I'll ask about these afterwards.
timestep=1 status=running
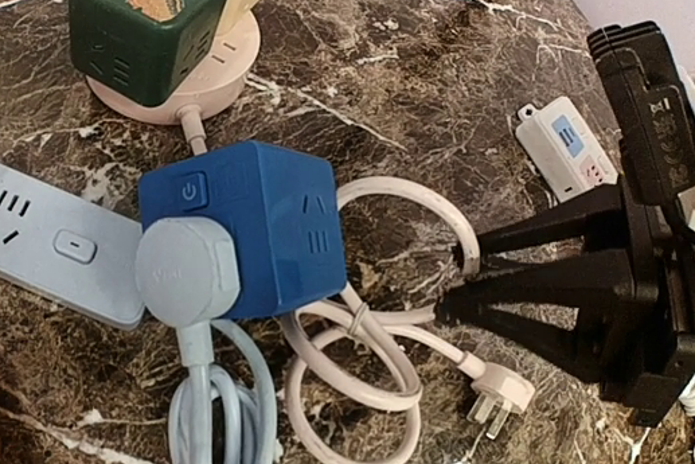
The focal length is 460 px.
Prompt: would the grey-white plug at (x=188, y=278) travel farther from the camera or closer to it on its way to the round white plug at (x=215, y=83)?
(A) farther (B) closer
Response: A

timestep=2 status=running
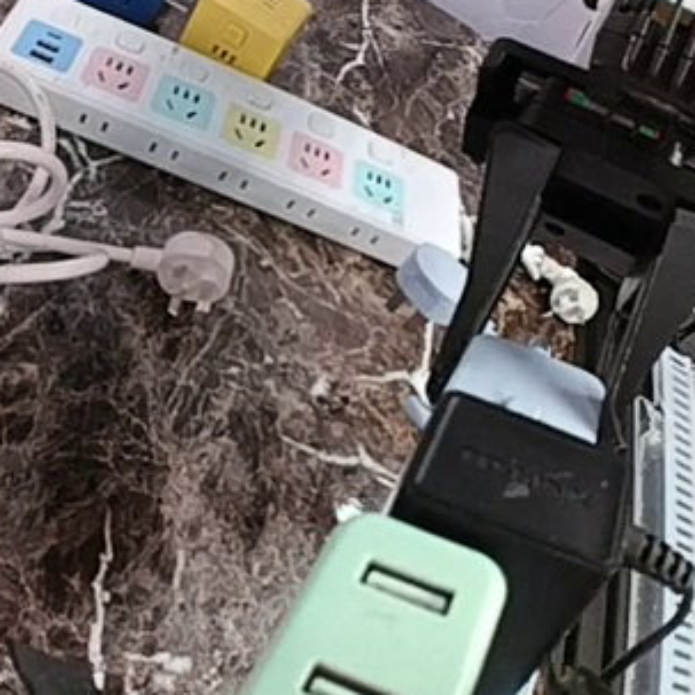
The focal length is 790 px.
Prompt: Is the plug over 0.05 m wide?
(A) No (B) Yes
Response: A

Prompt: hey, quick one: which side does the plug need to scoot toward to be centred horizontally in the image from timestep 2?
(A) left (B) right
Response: B

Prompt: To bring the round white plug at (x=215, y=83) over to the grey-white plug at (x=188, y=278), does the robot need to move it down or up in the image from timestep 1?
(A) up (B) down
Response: B

